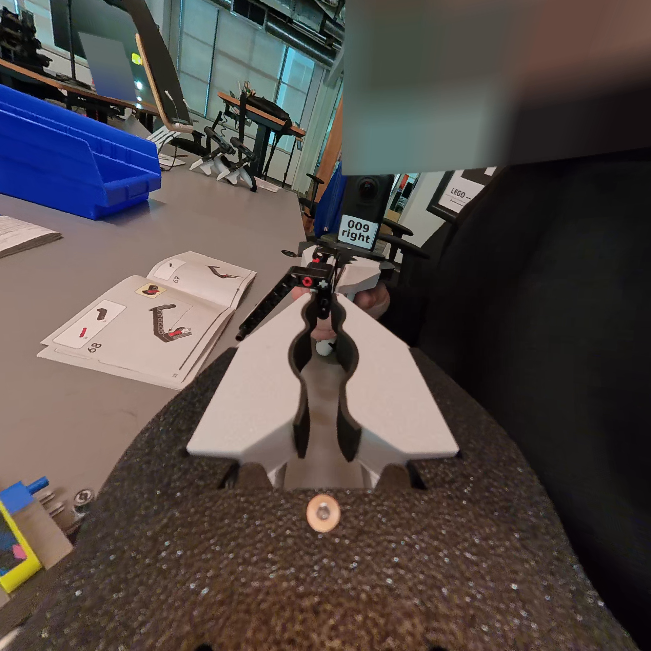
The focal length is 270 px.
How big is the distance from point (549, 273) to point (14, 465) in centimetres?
36.6

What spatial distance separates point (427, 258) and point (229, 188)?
2.715ft

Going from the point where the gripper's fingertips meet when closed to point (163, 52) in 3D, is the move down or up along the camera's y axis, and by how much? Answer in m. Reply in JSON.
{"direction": "up", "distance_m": 0.943}

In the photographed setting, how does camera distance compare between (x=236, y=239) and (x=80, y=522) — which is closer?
(x=80, y=522)

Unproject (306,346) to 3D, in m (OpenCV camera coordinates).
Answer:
(-0.007, 0.008, 0.105)

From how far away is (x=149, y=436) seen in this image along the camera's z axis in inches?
2.64

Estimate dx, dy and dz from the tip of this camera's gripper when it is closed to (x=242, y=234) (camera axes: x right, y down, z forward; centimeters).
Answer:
(-17.6, -18.0, 42.9)

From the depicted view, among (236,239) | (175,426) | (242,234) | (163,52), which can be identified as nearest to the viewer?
(175,426)

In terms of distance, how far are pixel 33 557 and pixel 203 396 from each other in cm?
8.1

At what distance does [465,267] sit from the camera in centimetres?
29.0

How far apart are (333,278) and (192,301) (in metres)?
0.205

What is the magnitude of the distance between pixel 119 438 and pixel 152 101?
653.8 centimetres

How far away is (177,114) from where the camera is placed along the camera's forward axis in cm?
98.2

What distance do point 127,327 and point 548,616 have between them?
28.6 cm

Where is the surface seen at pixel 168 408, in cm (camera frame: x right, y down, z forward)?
(-4.3, 2.3, 7.5)

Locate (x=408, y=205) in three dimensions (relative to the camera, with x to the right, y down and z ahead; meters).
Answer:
(1.168, -1.689, 3.849)

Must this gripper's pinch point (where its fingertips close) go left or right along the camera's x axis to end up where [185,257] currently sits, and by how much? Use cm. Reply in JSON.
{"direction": "left", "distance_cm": 19.7}

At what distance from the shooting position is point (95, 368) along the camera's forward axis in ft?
0.665

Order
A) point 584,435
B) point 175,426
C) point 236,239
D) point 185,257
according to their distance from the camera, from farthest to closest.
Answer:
point 236,239 > point 185,257 > point 584,435 > point 175,426

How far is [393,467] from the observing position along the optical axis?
2.37 inches

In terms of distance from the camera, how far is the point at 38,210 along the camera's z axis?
36.3 cm

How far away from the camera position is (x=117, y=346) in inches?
8.71

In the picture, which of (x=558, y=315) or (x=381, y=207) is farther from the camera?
(x=381, y=207)

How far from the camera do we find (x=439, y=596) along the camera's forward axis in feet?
0.134

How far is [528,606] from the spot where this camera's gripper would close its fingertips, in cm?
12.9

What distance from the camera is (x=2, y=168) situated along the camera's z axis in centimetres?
34.5
